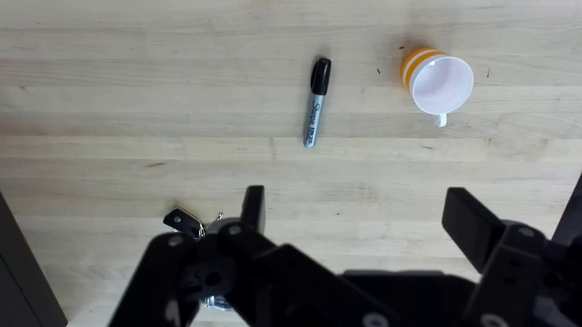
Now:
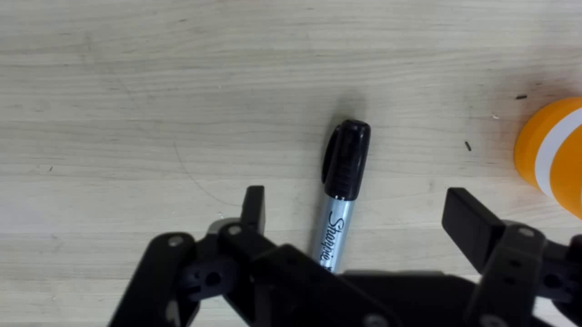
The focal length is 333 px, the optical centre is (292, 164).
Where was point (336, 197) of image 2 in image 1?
[316, 93]
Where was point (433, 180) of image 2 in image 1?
[363, 88]
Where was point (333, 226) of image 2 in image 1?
[315, 107]
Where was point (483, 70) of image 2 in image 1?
[383, 35]
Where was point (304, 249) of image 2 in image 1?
[303, 122]
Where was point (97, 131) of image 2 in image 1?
[210, 63]
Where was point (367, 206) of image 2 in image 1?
[331, 100]
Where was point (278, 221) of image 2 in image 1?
[290, 108]
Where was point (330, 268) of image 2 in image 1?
[314, 128]
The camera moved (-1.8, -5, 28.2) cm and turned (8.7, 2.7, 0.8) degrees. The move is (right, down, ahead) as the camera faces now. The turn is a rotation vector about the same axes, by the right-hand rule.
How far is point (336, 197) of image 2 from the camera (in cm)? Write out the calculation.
In image 1: (316, 93)
Lens distortion: small
Corrected for the turn = (316, 93) rotated by (-8.7, -2.7, -0.8) degrees = (299, 144)
Shift in y = 144 − 197 = -53 px
Pixels from centre = 144 − 164 = -20 px
Depth = (focal length × move down − pixels from centre × move ahead) ÷ shift = (333 × (-5) − (-20) × 28.2) ÷ (-53) = (-1665 − (-564)) ÷ (-53) = -1101 ÷ (-53) = 20.8 cm
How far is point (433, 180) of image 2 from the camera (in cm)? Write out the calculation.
In image 1: (363, 88)
Lens distortion: small
Corrected for the turn = (363, 88) rotated by (-8.7, -2.7, -0.8) degrees = (345, 139)
Shift in x = 345 − 433 = -88 px
Pixels from centre = 345 − 292 = 53 px
Depth = (focal length × move right − pixels from centre × move ahead) ÷ shift = (333 × (-1.8) − 53 × 28.2) ÷ (-88) = (-599.4 − 1494.6) ÷ (-88) = -2094 ÷ (-88) = 23.8 cm
